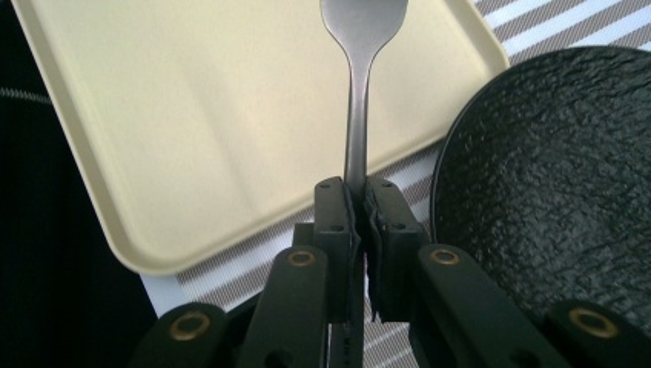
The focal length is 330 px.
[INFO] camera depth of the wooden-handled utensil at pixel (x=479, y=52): Wooden-handled utensil not found.
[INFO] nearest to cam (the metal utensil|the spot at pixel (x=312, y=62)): The metal utensil.
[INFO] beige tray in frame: Yes.
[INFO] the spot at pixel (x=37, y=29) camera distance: 0.224 m.
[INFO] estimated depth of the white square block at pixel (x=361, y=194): No white square block in this image.
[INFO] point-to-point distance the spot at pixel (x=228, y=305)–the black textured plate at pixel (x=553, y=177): 0.210 m.
